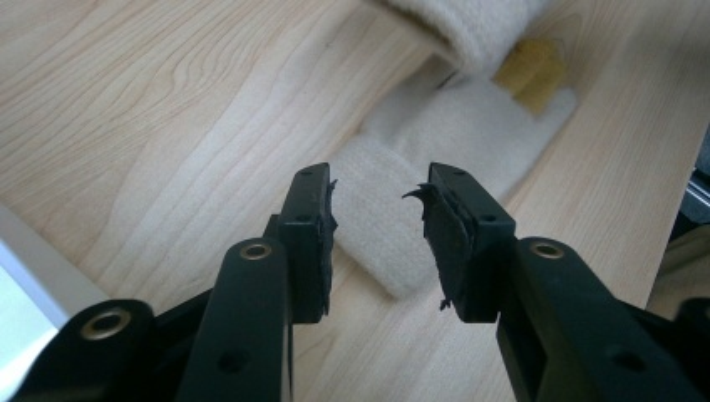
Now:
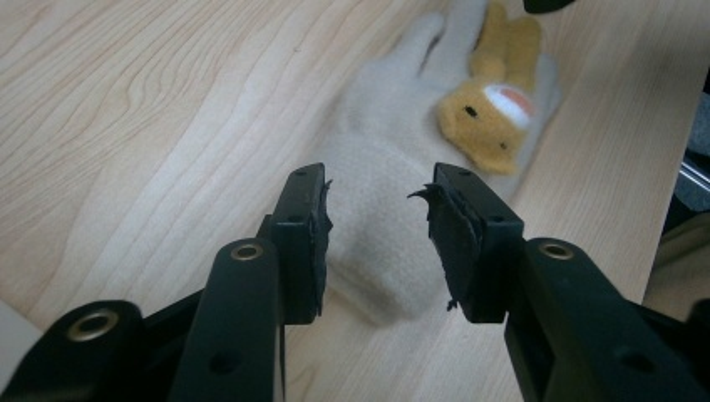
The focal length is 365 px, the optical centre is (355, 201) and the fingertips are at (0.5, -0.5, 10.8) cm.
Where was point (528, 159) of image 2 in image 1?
[537, 160]
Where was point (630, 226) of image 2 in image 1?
[639, 227]
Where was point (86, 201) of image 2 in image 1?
[131, 170]
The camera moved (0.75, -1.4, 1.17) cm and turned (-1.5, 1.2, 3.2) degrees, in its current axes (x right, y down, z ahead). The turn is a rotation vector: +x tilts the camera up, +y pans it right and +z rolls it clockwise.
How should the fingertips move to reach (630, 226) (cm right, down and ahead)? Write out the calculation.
Match in image 1: (639, 227)
Lens distortion: small
Without the rotation = (639, 227) rotated by (1.5, -1.2, -3.2) degrees = (627, 202)
Disparity in y = 202 - 226 = -24 px
Pixels from centre = 202 - 201 = 1 px
Depth = (focal length × move down - pixels from centre × move ahead) / disparity = (365 × (-1.4) - 1 × 1.17) / (-24) = (-511 - 1.17) / (-24) = -512.17 / (-24) = 21.3 cm
Right of the camera ≈ 16.3 cm
Down from the camera ≈ 1.5 cm
Offset = (right, down, depth) - fingertips = (16.3, 1.5, 21.3) - (0.5, -0.5, 10.8) = (15.8, 2.0, 10.5) cm
Would the fingertips close on that exact spot? no
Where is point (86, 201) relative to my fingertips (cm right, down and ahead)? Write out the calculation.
Match in image 1: (131, 170)
Lens distortion: small
Without the rotation = (131, 170) rotated by (1.5, -1.2, -3.2) degrees = (118, 173)
Disparity in x = 118 - 86 = 32 px
Pixels from centre = 118 - 355 = -237 px
Depth = (focal length × move right - pixels from centre × move ahead) / disparity = (365 × 0.75 - (-237) × 1.17) / 32 = (273.75 - (-277.29)) / 32 = 551.04 / 32 = 17.2 cm
Right of the camera = (x - centre x) × depth / focal length = (86 - 355) × 17.2 / 365 = -12.7 cm
Down from the camera = (y - centre y) × depth / focal length = (201 - 201) × 17.2 / 365 = 0.0 cm
Offset = (right, down, depth) - fingertips = (-12.7, 0.0, 17.2) - (0.5, -0.5, 10.8) = (-13.2, 0.5, 6.4) cm
Would the fingertips close on that exact spot? no
